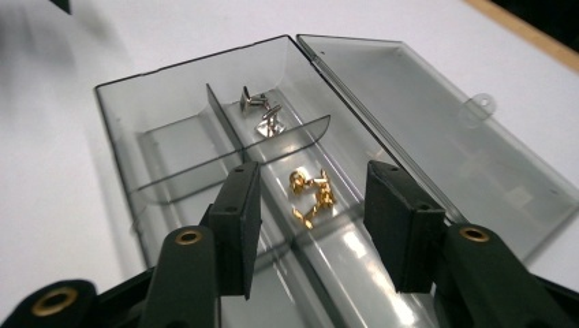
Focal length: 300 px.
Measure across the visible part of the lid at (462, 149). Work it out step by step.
True span ~ 20.8 cm
Endpoints: (360, 39), (544, 238)
Span in the image = sqrt((544 - 360)**2 + (238 - 39)**2) = 271 px
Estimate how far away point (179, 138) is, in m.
0.20
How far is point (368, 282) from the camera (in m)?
0.16
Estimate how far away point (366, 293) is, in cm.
15.3
